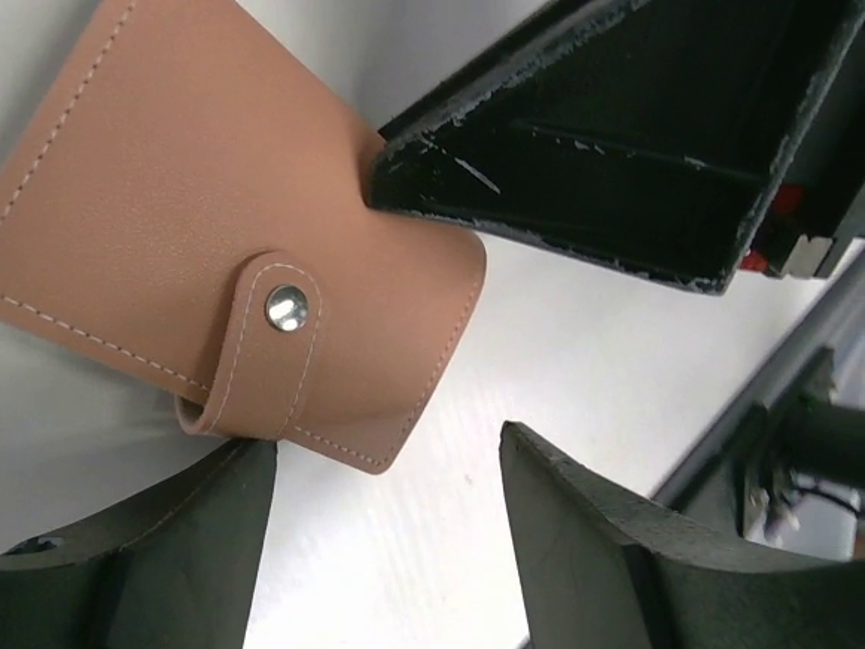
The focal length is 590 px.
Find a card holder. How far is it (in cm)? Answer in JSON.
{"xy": [195, 224], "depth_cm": 10.8}
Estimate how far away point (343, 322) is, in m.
0.132
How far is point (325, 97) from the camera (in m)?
0.122
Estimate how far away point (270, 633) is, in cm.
16.3
